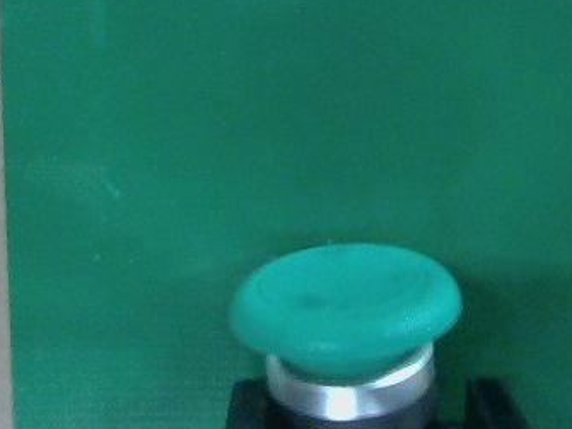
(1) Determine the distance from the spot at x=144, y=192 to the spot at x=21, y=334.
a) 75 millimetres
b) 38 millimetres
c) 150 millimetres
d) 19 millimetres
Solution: b) 38 millimetres
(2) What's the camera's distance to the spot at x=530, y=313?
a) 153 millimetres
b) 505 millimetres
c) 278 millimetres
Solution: a) 153 millimetres
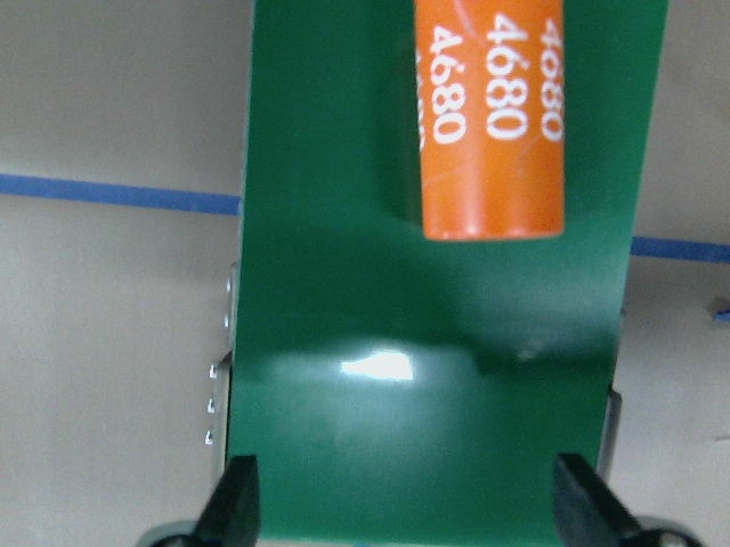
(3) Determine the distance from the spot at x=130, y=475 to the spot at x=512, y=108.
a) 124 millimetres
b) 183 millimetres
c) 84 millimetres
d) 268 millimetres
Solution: d) 268 millimetres
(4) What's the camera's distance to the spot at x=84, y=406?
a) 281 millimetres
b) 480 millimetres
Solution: a) 281 millimetres
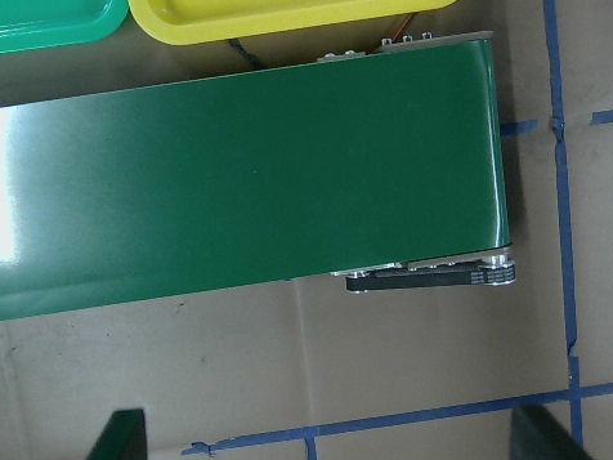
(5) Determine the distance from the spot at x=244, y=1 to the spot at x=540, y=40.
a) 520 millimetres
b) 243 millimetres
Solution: b) 243 millimetres
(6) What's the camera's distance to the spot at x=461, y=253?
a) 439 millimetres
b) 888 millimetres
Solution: a) 439 millimetres
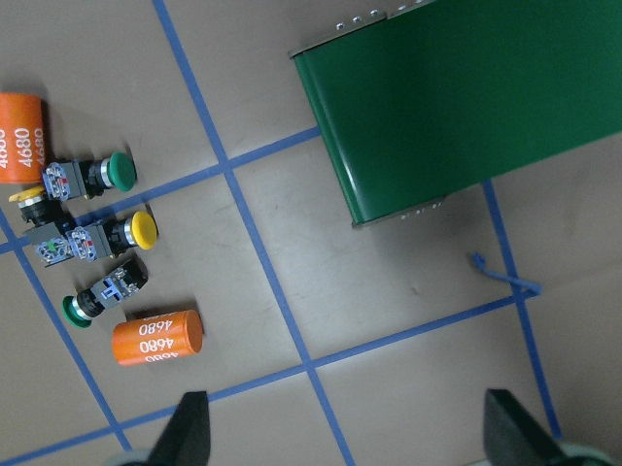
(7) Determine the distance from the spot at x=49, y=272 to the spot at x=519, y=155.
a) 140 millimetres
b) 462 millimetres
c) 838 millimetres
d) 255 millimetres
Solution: b) 462 millimetres
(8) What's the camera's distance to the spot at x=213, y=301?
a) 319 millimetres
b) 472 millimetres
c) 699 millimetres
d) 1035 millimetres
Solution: b) 472 millimetres
